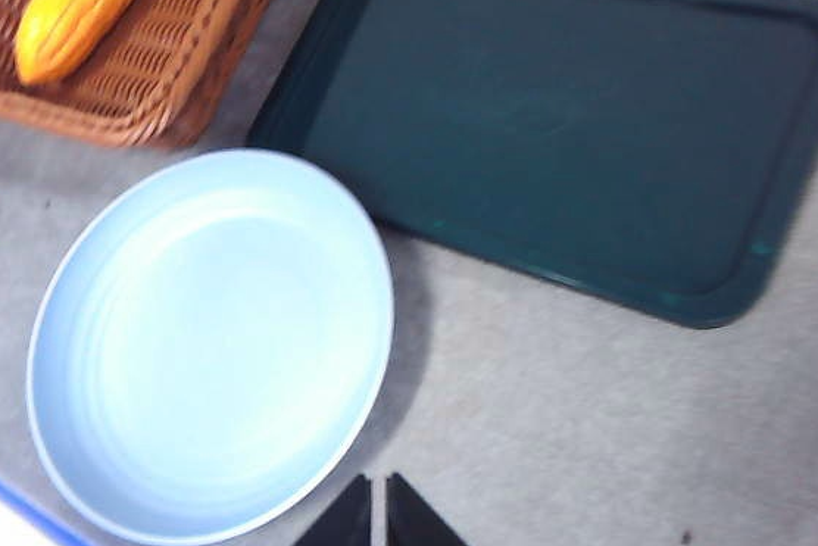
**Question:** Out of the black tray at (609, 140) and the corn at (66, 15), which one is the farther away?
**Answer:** The corn.

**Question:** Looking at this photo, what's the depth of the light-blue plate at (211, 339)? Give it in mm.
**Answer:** ~347 millimetres.

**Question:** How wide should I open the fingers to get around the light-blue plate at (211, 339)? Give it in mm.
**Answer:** ~196 millimetres.

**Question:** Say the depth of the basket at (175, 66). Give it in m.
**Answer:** ~0.329 metres.

